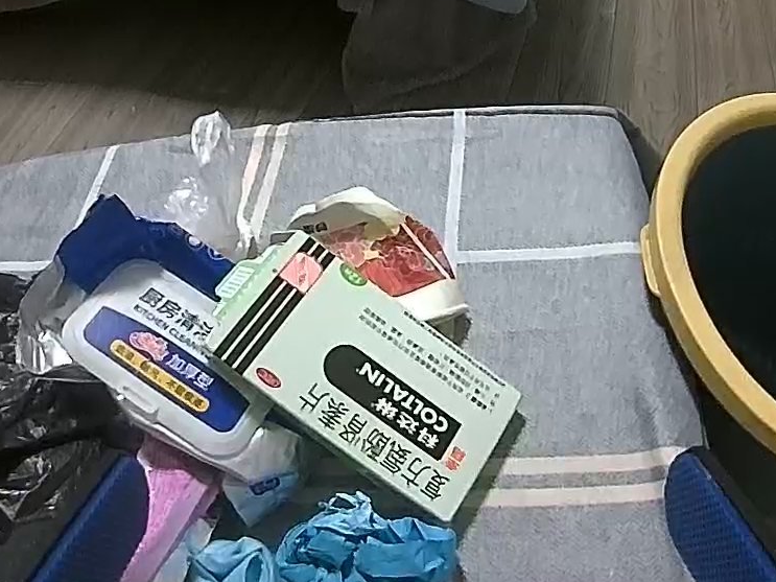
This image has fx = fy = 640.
Perspective aside, which is larger in reality, the blue glove or the green medicine box near [374, 383]?
A) the blue glove
B) the green medicine box
B

Imagine someone sliding the wet-wipe pack over to the green medicine box near [374, 383]. Right or left, in the image?
A) right
B) left
A

which direction does the wet-wipe pack need to be dragged to reach the blue glove, right or left?
A) right
B) left
A

which way does the green medicine box near [374, 383] move in the image to get to the blue glove, up or down?
A) down
B) up
A

If the blue glove were slid to the wet-wipe pack, which way would it move in the image, down or up?
A) up
B) down
A

